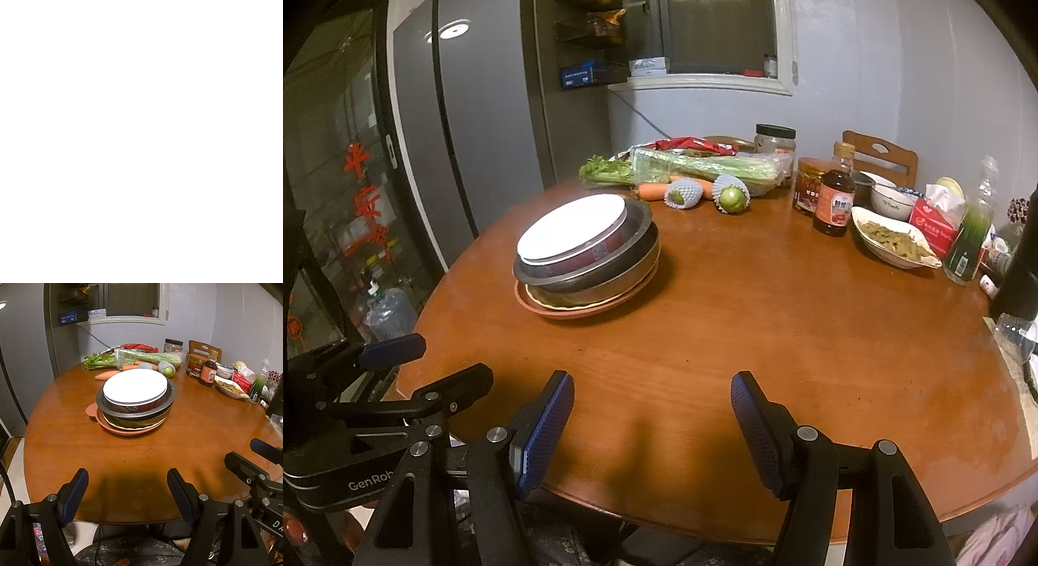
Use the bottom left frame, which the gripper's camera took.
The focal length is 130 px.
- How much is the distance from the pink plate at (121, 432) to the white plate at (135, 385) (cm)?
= 8.1
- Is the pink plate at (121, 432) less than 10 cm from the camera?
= Nope.
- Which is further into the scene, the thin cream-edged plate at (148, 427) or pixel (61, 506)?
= thin cream-edged plate at (148, 427)
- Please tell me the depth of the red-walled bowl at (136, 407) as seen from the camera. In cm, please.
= 19.2
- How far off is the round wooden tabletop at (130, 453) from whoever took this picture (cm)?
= 21.9
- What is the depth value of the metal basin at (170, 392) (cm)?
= 22.4
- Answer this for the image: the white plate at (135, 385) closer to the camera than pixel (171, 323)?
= Yep.
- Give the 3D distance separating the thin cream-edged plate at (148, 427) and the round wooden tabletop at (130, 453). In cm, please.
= 5.2
